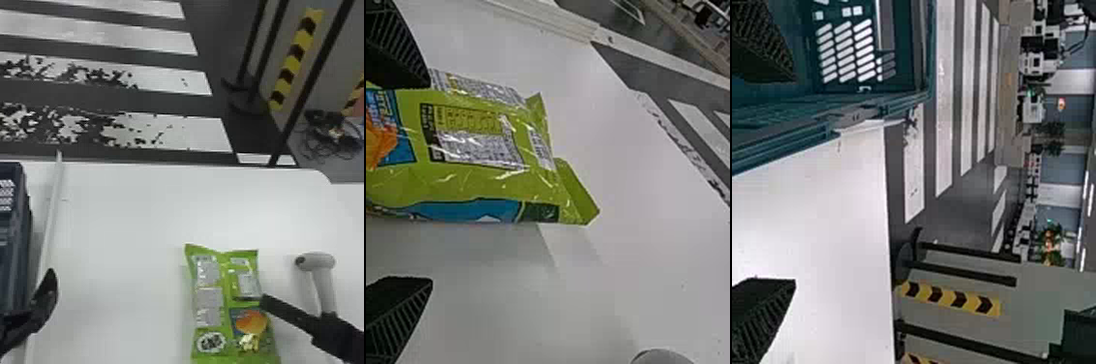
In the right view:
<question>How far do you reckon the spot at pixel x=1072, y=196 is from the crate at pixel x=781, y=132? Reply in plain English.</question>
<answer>The spot at pixel x=1072, y=196 and the crate at pixel x=781, y=132 are 14.99 m apart.</answer>
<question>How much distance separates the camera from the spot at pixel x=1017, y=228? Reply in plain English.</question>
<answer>The range from the camera to the spot at pixel x=1017, y=228 is 9.85 m.</answer>
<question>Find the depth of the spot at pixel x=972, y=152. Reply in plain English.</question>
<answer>As far as I can tell, the spot at pixel x=972, y=152 is 4.64 m from the camera.</answer>
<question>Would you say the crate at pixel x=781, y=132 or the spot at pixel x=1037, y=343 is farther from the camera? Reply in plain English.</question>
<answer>Depth comparison of the crate at pixel x=781, y=132 and the spot at pixel x=1037, y=343: the farther is the spot at pixel x=1037, y=343.</answer>
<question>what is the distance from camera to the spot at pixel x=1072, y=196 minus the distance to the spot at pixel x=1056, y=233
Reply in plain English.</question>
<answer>How much farther the spot at pixel x=1072, y=196 is than the spot at pixel x=1056, y=233 from the camera: 3.49 m.</answer>
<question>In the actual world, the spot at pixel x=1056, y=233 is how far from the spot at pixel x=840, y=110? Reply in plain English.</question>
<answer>Taking depth into account, the spot at pixel x=1056, y=233 and the spot at pixel x=840, y=110 are 10.91 m apart.</answer>
